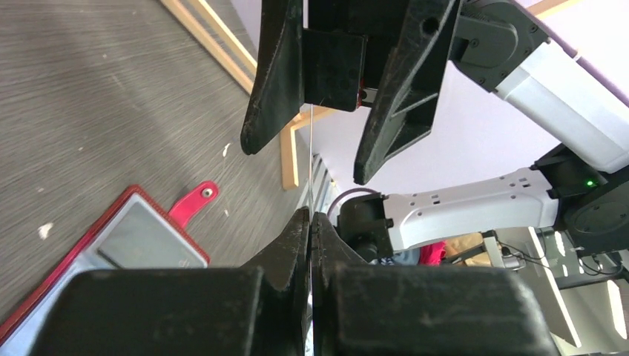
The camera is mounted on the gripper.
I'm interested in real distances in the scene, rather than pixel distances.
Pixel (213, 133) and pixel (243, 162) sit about 6.1 cm from each other.
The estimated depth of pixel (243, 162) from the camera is 44.3 cm.
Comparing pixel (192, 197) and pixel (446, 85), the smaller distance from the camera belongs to pixel (192, 197).
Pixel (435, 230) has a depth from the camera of 40.2 cm.
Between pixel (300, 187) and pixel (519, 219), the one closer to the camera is pixel (519, 219).
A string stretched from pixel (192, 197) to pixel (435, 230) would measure 29.0 cm.
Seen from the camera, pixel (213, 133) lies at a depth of 40.1 cm.
